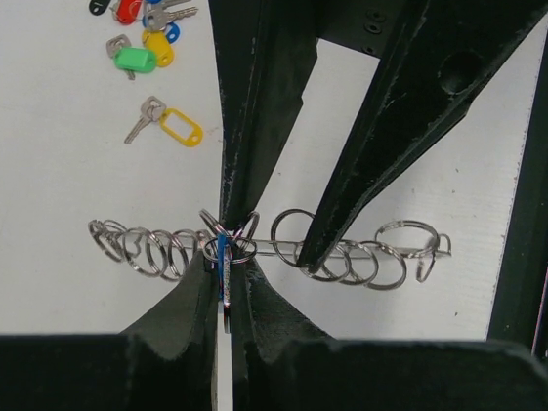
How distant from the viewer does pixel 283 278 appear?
34.8cm

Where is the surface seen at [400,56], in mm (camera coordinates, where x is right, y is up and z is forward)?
(26, 31, 91)

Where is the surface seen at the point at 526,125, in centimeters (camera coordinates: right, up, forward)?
(19.0, 6.0, 33.6)

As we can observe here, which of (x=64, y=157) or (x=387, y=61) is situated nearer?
(x=387, y=61)

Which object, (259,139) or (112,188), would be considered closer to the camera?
(259,139)

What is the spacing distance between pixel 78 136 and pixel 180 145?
112 millimetres

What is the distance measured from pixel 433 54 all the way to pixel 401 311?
0.27 meters

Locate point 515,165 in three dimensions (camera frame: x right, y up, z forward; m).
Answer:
(0.179, 0.030, 0.332)

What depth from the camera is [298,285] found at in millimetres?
345

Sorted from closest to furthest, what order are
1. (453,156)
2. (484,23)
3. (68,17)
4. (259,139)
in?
1. (484,23)
2. (259,139)
3. (453,156)
4. (68,17)

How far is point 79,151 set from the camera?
405 millimetres

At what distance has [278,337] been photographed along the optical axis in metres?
0.07

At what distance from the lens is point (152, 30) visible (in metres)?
0.41

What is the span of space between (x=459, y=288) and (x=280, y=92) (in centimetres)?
25.5

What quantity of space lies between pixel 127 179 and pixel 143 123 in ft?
0.18

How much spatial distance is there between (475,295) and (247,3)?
0.955 ft

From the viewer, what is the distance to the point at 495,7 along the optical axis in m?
0.08

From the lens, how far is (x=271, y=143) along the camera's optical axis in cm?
13.9

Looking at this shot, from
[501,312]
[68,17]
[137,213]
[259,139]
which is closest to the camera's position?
[259,139]

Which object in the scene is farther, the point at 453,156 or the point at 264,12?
the point at 453,156

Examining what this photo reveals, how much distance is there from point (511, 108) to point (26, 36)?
0.48 m

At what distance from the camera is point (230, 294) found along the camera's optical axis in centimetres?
10.1

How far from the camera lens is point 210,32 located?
40.0 cm
